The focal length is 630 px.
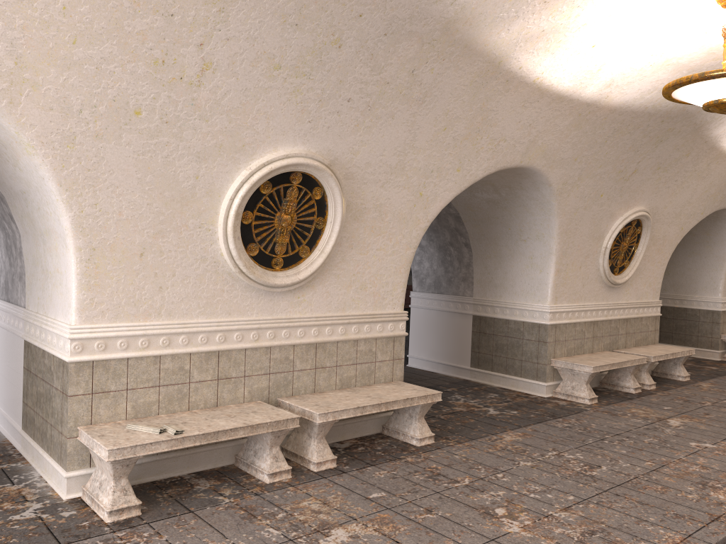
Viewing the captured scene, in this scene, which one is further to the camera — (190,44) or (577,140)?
(577,140)

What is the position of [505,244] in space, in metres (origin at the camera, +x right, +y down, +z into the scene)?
(1.99, -0.38, 8.76)

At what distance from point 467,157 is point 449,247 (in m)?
3.34

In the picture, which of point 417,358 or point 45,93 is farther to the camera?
point 417,358

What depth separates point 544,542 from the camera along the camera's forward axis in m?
4.04

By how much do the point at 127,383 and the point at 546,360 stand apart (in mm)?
5603

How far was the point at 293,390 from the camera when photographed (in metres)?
5.69

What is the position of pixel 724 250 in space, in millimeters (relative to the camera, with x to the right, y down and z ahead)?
(6958, -416, 12087)

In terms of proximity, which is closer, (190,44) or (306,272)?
(190,44)

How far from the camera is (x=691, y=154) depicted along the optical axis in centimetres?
868

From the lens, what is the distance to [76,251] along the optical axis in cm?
436

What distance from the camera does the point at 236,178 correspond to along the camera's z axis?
4929 millimetres

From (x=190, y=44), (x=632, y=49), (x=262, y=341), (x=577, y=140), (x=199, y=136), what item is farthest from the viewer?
(x=577, y=140)

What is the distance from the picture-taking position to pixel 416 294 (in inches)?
401

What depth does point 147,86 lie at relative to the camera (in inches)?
163

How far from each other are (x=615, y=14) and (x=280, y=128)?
2946 mm

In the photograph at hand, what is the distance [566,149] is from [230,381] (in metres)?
4.53

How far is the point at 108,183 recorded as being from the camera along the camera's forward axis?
4347 millimetres

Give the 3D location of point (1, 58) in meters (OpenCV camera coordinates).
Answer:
(-2.07, -1.22, 3.60)

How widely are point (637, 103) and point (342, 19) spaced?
13.3ft

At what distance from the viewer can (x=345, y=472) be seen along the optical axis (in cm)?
519

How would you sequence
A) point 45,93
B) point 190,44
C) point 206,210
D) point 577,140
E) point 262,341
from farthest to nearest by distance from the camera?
point 577,140 > point 262,341 > point 206,210 > point 190,44 > point 45,93

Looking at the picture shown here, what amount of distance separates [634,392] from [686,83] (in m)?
5.23
